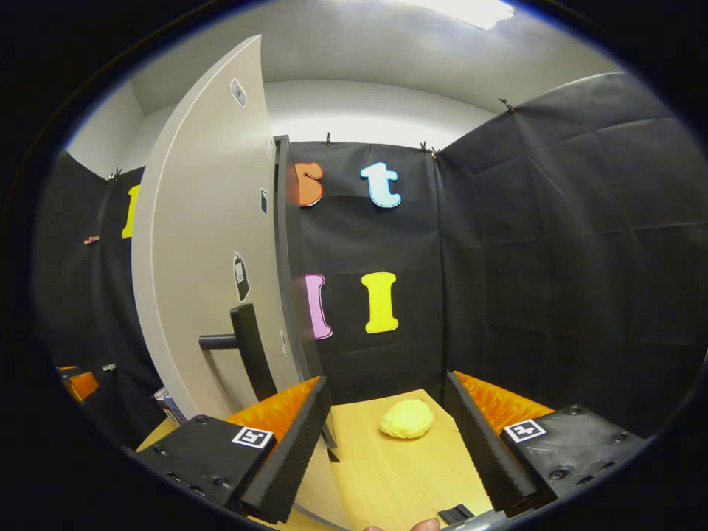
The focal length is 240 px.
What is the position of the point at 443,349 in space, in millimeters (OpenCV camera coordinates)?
(483, 530, 1159)

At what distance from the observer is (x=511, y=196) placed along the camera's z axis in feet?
2.422

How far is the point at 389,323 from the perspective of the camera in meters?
1.115

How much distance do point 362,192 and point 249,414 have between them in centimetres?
118.9

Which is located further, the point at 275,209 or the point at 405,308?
the point at 405,308

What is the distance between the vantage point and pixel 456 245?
1.119 m

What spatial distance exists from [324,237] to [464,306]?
0.780m

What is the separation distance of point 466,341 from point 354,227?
85.7 centimetres

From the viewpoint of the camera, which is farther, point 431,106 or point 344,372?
point 431,106

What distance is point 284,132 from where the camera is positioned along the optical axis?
109.8cm

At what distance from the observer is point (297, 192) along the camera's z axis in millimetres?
671

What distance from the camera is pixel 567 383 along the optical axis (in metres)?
0.441

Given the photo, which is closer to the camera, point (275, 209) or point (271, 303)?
point (271, 303)

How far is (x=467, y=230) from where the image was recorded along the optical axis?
1038mm

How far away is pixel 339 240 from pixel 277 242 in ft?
2.207

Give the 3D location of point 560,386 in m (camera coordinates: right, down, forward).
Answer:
(0.683, 0.472, 0.467)

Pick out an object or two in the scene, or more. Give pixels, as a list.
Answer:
- door [211,243]

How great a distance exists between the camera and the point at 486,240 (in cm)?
91.4
